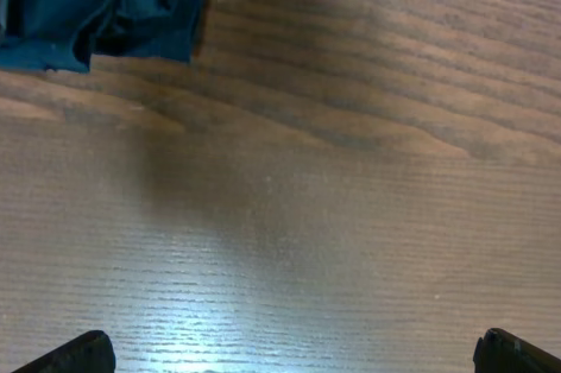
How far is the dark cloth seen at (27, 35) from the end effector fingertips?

13.1 cm

